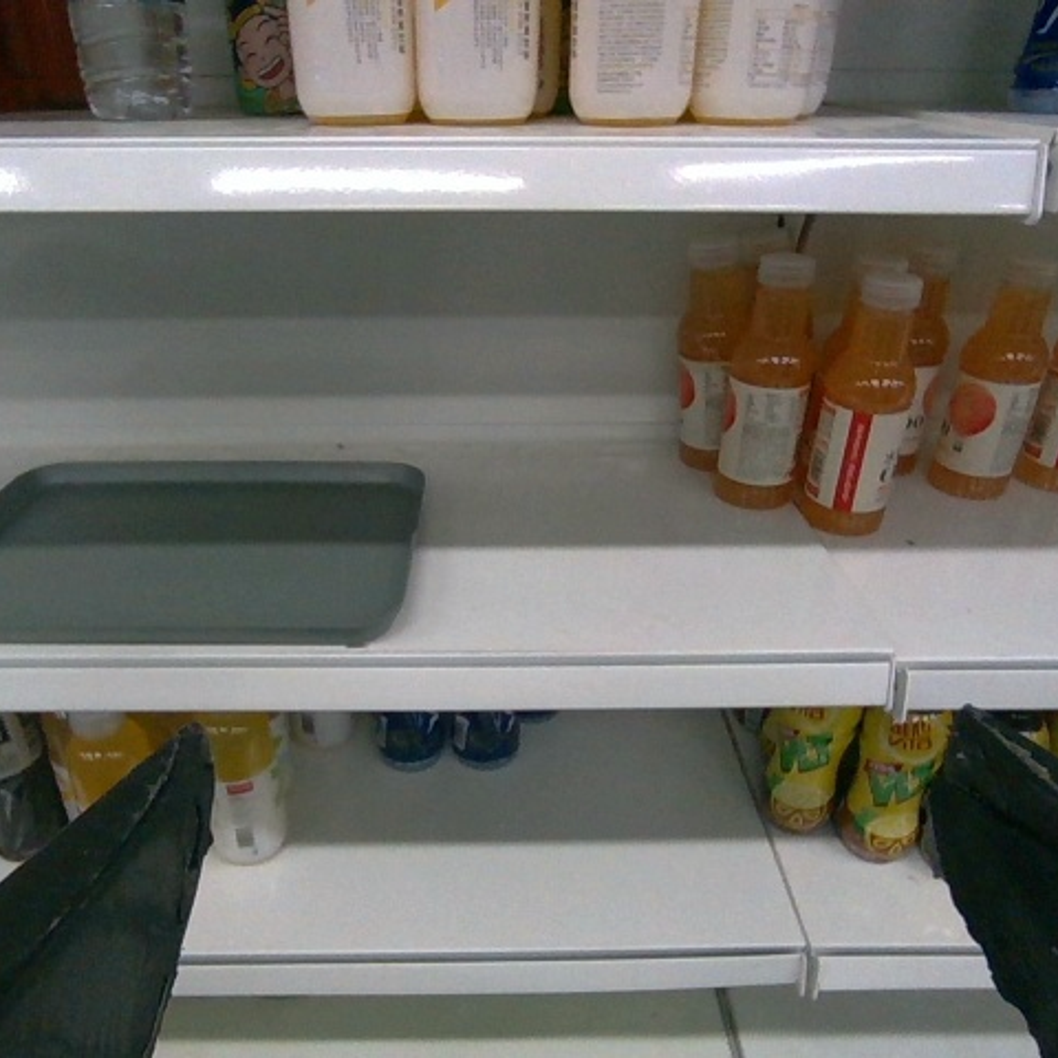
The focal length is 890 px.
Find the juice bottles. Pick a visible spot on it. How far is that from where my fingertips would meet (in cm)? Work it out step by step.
Where the fingertips would meet: at (567, 745), depth ≈ 10.1 cm
Juice bottles: at (873, 386), depth ≈ 63.6 cm
Ahead = object depth - fingertip depth = 63.6 - 10.1 = 53.5 cm
Right of the fingertips ≈ 26.9 cm
Down from the fingertips ≈ -13.7 cm
Straight-line distance = √(ahead² + right² + down²) = √(53.5² + 26.9² + (-13.7)²) = 61.4 cm
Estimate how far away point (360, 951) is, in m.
0.700
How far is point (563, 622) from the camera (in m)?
0.579
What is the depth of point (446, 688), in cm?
54.3
